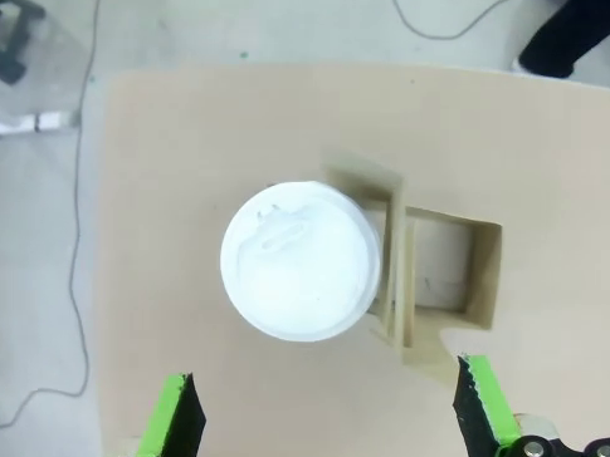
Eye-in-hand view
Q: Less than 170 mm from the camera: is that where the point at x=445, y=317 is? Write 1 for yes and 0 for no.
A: 0
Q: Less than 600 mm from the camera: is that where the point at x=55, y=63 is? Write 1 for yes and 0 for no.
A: 0
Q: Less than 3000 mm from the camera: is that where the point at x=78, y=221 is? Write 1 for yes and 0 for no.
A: 1
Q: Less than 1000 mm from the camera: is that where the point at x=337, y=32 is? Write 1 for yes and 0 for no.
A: 0
